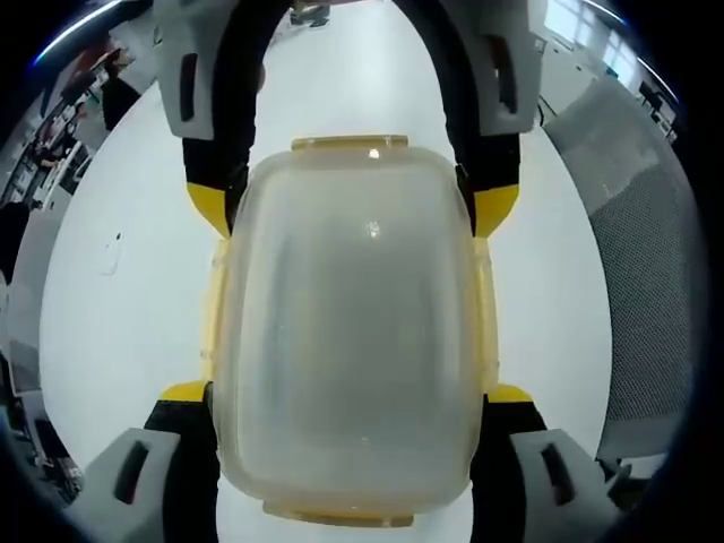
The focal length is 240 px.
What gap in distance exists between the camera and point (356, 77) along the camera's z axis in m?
0.255

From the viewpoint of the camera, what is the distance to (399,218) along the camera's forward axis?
0.529 feet

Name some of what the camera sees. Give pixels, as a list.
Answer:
- clear plastic food container (351,339)
- white table (125,306)
- grey mesh chair (645,283)

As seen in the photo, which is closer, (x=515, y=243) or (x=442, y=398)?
(x=442, y=398)

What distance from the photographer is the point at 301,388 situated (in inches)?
5.54

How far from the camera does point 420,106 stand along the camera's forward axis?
8.80 inches

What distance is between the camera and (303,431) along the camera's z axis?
0.438ft

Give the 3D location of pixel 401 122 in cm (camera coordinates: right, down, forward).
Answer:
(4.7, -15.8, 21.3)

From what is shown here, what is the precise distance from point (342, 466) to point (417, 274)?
0.144 m

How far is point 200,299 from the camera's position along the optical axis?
16.6 centimetres

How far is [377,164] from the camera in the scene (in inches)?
6.70

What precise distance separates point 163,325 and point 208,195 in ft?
0.503

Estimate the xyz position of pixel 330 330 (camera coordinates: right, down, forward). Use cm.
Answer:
(-1.6, 3.6, 14.8)

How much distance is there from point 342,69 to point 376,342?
0.379m

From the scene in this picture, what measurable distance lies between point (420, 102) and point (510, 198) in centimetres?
23.2

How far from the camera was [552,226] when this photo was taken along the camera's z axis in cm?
16.7

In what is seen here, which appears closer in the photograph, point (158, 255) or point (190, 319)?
point (190, 319)

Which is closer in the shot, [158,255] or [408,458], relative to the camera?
[408,458]
